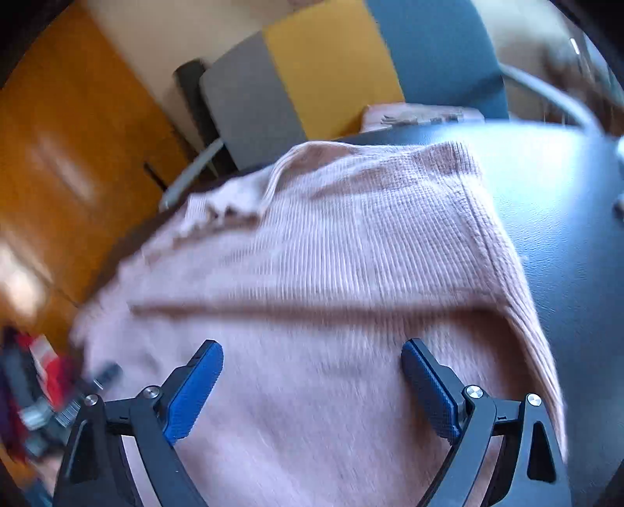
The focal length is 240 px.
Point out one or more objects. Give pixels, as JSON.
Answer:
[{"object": "dark table", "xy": [565, 218]}]

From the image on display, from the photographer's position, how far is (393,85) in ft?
1.83

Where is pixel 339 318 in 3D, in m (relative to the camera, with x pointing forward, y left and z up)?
(0.131, -0.015, -0.025)

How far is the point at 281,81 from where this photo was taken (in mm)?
641

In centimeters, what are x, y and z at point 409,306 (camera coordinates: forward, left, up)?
(11.2, -4.9, -1.7)

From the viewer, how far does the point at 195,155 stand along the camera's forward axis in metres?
1.23

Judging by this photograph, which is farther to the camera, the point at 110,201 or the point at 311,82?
the point at 110,201

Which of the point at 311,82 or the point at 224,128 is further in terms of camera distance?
the point at 224,128

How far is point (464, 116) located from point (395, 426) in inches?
30.15

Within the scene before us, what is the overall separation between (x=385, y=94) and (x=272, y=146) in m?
0.47

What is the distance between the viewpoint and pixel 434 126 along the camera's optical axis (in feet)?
0.83

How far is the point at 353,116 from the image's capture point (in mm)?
681

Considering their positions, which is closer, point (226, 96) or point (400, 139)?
point (400, 139)

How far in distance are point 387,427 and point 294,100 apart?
90.6 centimetres

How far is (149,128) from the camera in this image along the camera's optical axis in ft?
3.05

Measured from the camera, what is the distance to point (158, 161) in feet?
3.34

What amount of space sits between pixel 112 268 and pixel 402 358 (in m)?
0.73

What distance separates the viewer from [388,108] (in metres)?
0.61
